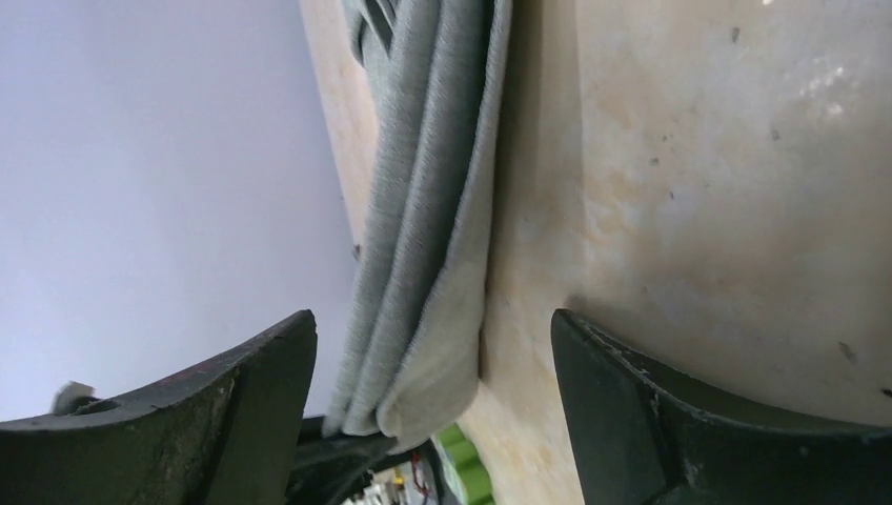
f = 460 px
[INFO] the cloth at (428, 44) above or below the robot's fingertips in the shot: above
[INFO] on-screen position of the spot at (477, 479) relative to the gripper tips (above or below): below
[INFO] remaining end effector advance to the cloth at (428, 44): 5 centimetres
